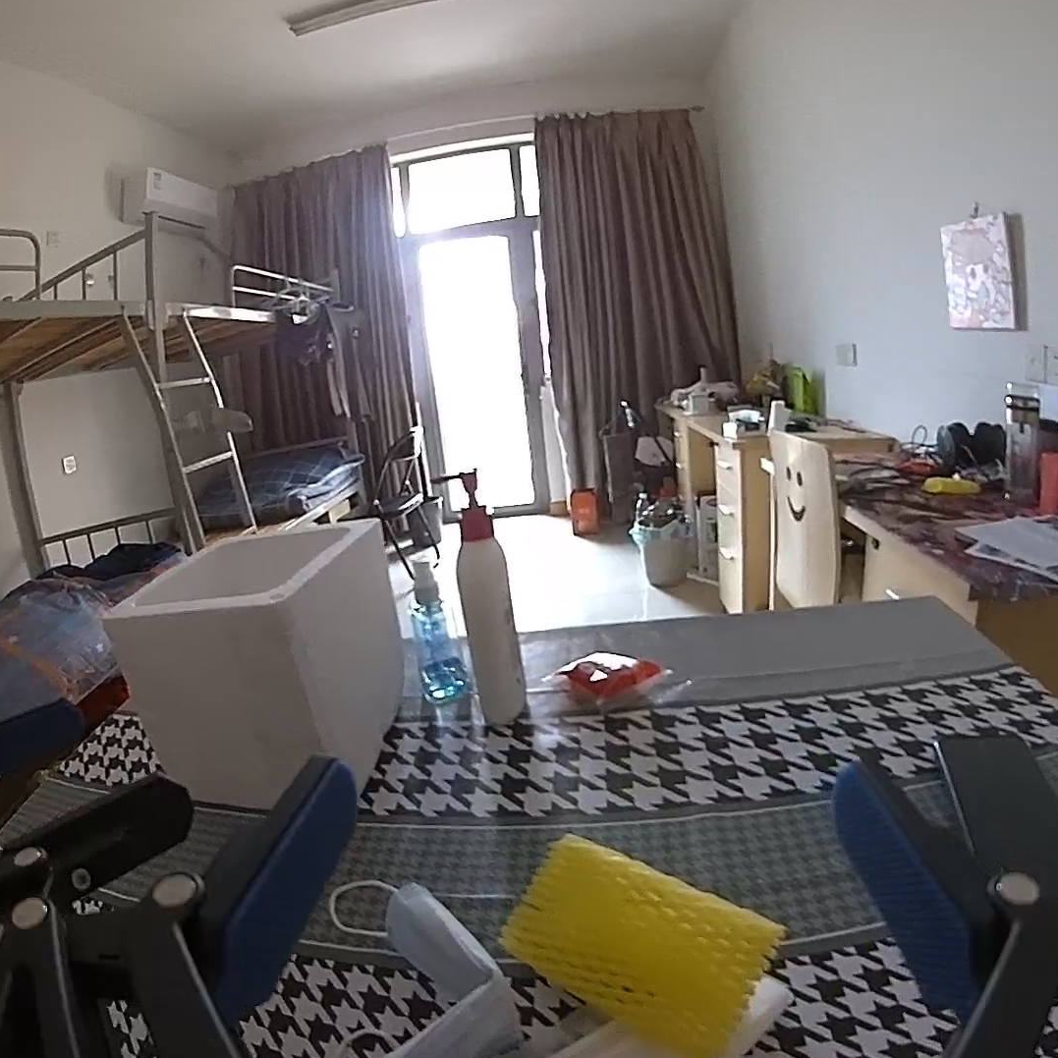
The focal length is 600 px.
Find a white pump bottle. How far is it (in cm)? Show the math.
Location: (492, 627)
Edges: (465, 473), (507, 723)
Apparent span = sqrt((507 - 465)^2 + (723 - 473)^2) = 254 px
Physical span ≈ 19.5 cm
Depth = focal length * physical span / apparent span = 600 * 19.5 / 254 = 46.1 cm
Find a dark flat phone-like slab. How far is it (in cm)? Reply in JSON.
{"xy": [1001, 808], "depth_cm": 29.2}
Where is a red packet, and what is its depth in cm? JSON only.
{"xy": [608, 678], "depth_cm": 47.9}
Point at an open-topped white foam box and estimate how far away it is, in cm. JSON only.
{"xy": [269, 656], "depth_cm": 32.0}
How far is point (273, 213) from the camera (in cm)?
309.3
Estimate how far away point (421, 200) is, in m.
3.33
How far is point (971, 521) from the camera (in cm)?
87.0
